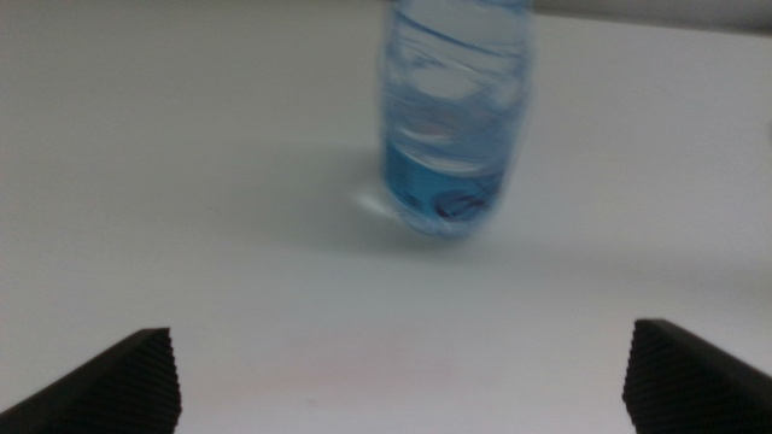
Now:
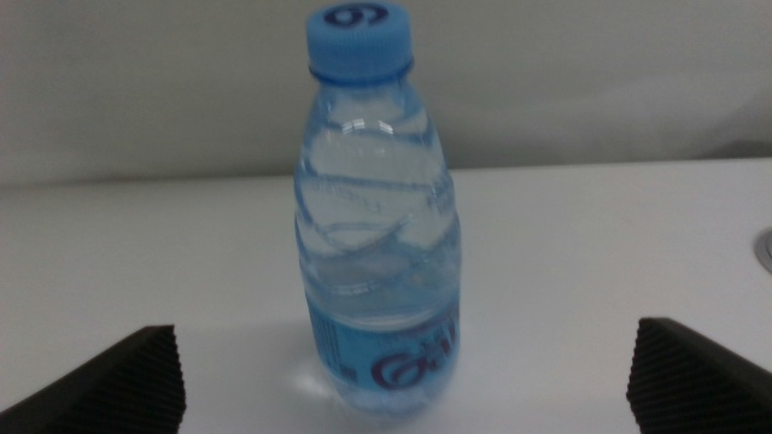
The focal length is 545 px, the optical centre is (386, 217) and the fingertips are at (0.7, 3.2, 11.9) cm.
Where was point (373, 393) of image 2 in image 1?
[430, 219]
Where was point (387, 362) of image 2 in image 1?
[448, 197]
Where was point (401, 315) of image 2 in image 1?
[467, 163]
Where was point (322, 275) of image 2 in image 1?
[405, 120]
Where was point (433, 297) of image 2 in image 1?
[497, 152]
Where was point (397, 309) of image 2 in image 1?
[465, 158]
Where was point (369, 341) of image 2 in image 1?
[436, 180]
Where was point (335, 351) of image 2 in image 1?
[404, 182]
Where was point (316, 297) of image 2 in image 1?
[396, 136]
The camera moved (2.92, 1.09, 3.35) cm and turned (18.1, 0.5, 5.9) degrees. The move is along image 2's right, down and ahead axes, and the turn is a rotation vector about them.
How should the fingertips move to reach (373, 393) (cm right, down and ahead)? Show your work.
Same point in image 1: (430, 219)
Lens distortion: small
With the camera's turn undone = (430, 219) rotated by (-18.1, -0.5, -5.9) degrees = (437, 392)
Shift in x = 437 - 373 = 64 px
Pixels from centre = 437 - 386 = 51 px
Depth = (focal length × move right - pixels from centre × move ahead) / shift = (545 × 2.92 - 51 × 3.35) / 64 = (1591.4 - 170.85) / 64 = 1420.55 / 64 = 22.2 cm
Right of the camera = (x - centre x) × depth / focal length = (373 - 386) × 22.2 / 545 = -0.5 cm
Down from the camera = (y - centre y) × depth / focal length = (393 - 217) × 22.2 / 545 = 7.2 cm
From the fingertips = (right, down, depth) - fingertips = (-0.5, 7.2, 22.2) - (0.7, 3.2, 11.9) = (-1.2, 4.0, 10.3) cm
Between the fingers? no
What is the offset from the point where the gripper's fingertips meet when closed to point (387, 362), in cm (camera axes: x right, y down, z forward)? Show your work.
Same point in image 1: (448, 197)
Lens distortion: small
With the camera's turn undone = (448, 197) rotated by (-18.1, -0.5, -5.9) degrees = (452, 366)
Shift in x = 452 - 387 = 65 px
Pixels from centre = 452 - 386 = 66 px
Depth = (focal length × move right - pixels from centre × move ahead) / shift = (545 × 2.92 - 66 × 3.35) / 65 = (1591.4 - 221.1) / 65 = 1370.3 / 65 = 21.1 cm
Right of the camera = (x - centre x) × depth / focal length = (387 - 386) × 21.1 / 545 = 0.0 cm
Down from the camera = (y - centre y) × depth / focal length = (362 - 217) × 21.1 / 545 = 5.6 cm
From the fingertips = (right, down, depth) - fingertips = (0.0, 5.6, 21.1) - (0.7, 3.2, 11.9) = (-0.7, 2.4, 9.2) cm
Between the fingers? no
